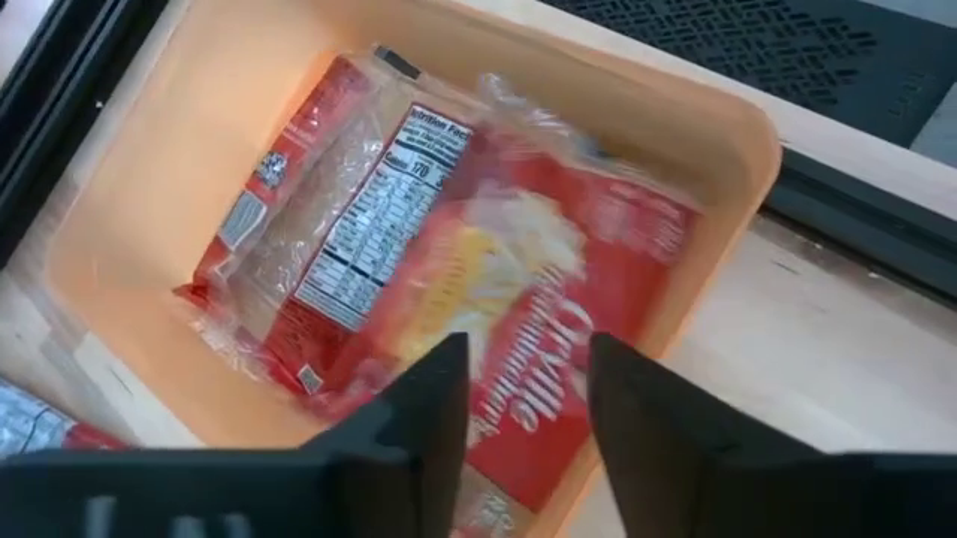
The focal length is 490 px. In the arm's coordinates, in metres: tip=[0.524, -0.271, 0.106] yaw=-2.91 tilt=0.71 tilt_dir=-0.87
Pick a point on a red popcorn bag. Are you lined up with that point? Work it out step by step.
Red popcorn bag: at (546, 351)
Spot straight below the gripper: (590, 372)
Offset right in the image: about -0.017 m
Offset up in the image: about 0.008 m
Image right, in the arm's axes = (cos(yaw), sin(yaw)) = (cos(-2.91), sin(-2.91)) = (-0.973, -0.230)
Image up, in the arm's axes = (-sin(yaw), cos(yaw)) = (0.230, -0.973)
Move = offset right * image right + offset up * image up = -0.017 * (-0.973, -0.230) + 0.008 * (0.230, -0.973) = (0.018, -0.004) m
New position = tip + move = (0.524, -0.271) + (0.018, -0.004) = (0.542, -0.275) m
Distance to move = sqrt(0.018^2 + (-0.004)^2) = 0.018 m
Lined up (within 0.02 m)? 0.018 < 0.02, so yes
